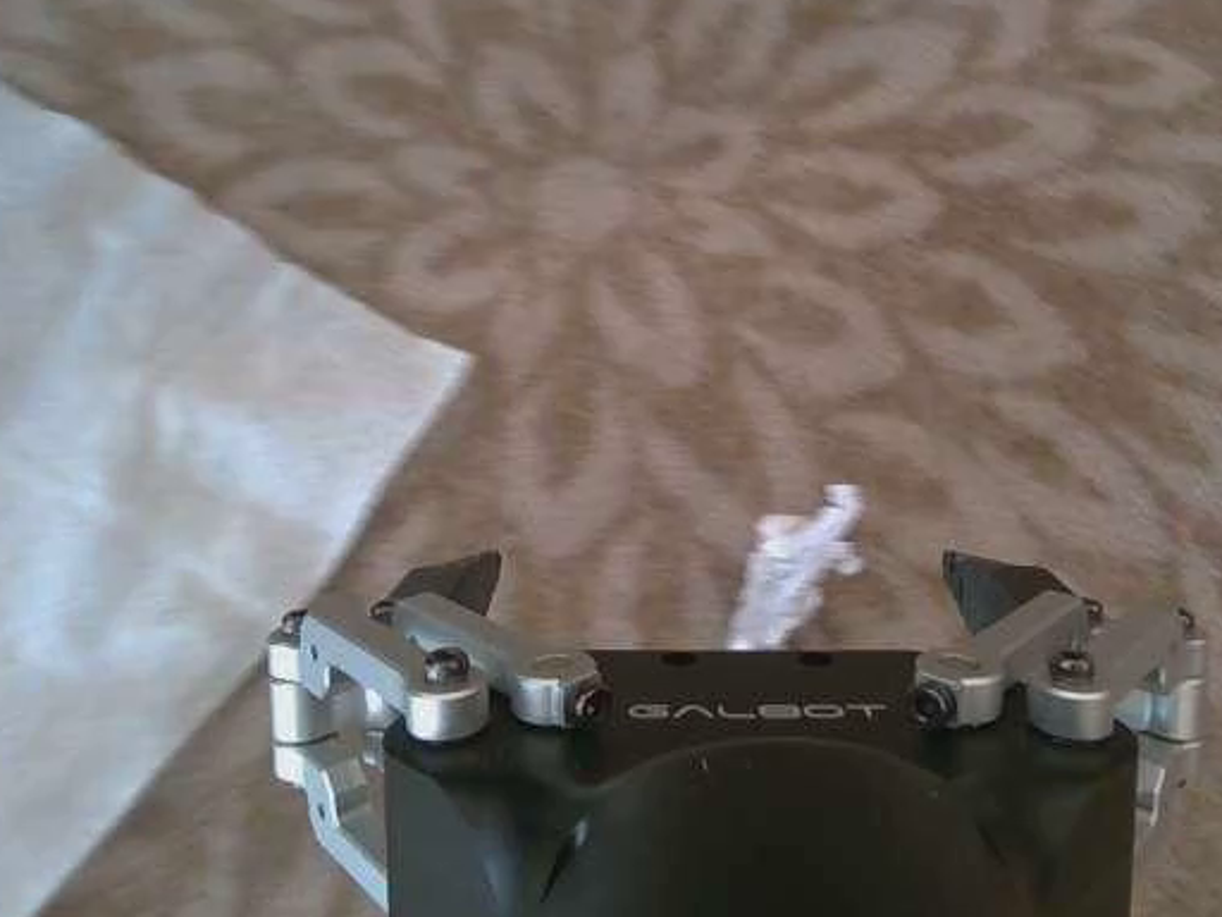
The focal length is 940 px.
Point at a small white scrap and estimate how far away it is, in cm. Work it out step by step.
Location: (798, 550)
Opposite edges: (733, 619), (860, 496)
Apparent span = √((860 - 733)² + (619 - 496)²) = 177 px
Actual span ≈ 5.1 cm
Distance from the camera = focal length × actual span / apparent span = 940 × 5.1 / 177 = 27.1 cm
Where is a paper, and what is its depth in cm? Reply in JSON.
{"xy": [173, 421], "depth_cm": 27.0}
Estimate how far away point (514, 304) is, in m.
0.293
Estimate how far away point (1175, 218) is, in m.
0.310
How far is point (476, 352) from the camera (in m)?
0.286
